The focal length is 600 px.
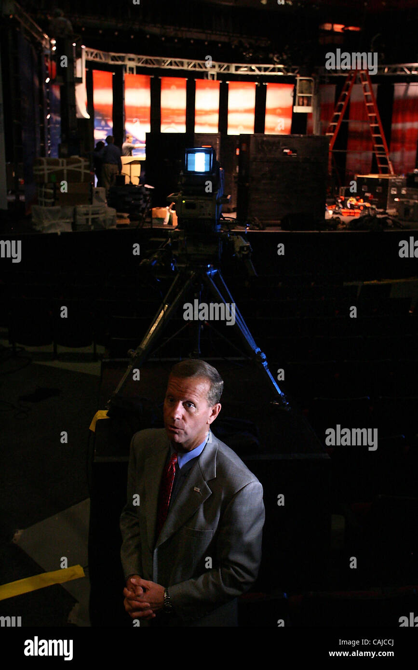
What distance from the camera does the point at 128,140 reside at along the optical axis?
50.2 feet

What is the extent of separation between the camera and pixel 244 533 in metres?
2.05

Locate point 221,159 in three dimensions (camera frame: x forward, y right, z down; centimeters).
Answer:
(1227, 25, -361)

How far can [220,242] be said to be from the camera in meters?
3.69

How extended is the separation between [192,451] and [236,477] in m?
0.19

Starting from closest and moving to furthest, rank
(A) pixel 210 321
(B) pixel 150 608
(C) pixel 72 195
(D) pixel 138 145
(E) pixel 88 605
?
1. (B) pixel 150 608
2. (E) pixel 88 605
3. (A) pixel 210 321
4. (C) pixel 72 195
5. (D) pixel 138 145

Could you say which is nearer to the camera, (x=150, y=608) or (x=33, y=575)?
(x=150, y=608)

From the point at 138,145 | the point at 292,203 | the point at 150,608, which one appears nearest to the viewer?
the point at 150,608

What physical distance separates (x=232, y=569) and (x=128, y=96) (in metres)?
16.7

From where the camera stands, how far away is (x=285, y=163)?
11.3 metres

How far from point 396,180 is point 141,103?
7940 millimetres

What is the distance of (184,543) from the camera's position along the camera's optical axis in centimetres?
210

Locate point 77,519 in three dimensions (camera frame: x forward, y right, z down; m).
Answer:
(3.94, -0.87, 1.22)

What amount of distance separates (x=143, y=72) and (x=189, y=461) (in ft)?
54.6

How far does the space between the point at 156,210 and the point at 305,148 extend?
309 cm

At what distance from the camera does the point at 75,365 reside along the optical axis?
6.68 meters

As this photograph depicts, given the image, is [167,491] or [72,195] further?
[72,195]

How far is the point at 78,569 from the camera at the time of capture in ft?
11.5

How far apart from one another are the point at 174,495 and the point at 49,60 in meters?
13.3

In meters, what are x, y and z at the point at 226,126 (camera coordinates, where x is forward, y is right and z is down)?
(18.50, 0.55, -6.47)

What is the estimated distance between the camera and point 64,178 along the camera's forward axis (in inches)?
380

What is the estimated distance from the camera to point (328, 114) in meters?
18.7

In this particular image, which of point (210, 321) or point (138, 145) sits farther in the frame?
point (138, 145)
